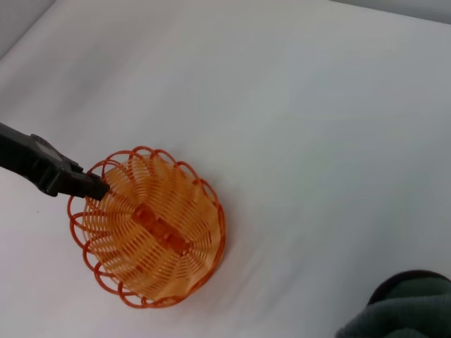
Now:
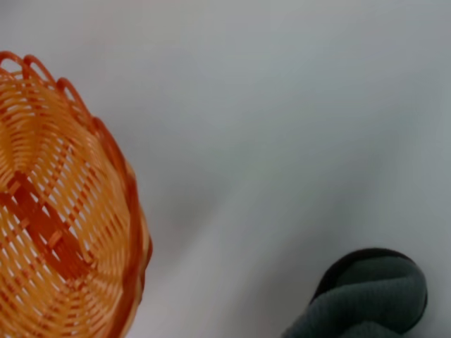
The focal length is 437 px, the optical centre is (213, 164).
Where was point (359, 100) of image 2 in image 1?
[408, 148]
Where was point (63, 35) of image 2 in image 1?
[147, 86]
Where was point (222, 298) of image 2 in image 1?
[284, 319]
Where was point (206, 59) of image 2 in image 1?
[270, 109]
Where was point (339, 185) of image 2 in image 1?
[390, 224]
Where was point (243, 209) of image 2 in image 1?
[303, 242]
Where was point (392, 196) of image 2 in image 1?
[439, 236]
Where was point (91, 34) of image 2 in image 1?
[171, 85]
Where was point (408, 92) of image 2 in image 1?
out of view
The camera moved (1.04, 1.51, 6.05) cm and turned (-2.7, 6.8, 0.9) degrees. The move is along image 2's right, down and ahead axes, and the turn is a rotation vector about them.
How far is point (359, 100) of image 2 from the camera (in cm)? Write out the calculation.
Same point in image 1: (408, 148)
Lens distortion: small
Corrected for the turn = (408, 148) rotated by (2.7, -6.8, -0.9) degrees = (349, 126)
Parallax in y = 126 - 100 = 26 px
Pixels from centre = 126 - 164 = -38 px
Depth = (focal length · move down - pixels from centre · move ahead) / parallax = (437 · 1.51 - (-38) · 6.05) / 26 = (659.87 - (-229.9)) / 26 = 889.77 / 26 = 34.2 cm
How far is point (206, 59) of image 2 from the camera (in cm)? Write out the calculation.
Same point in image 1: (270, 109)
Lens distortion: small
Corrected for the turn = (270, 109) rotated by (2.7, -6.8, -0.9) degrees = (217, 88)
Parallax in y = 88 - 59 = 29 px
Pixels from centre = 88 - 164 = -76 px
Depth = (focal length · move down - pixels from centre · move ahead) / parallax = (437 · 1.51 - (-76) · 6.05) / 29 = (659.87 - (-459.8)) / 29 = 1119.67 / 29 = 38.6 cm
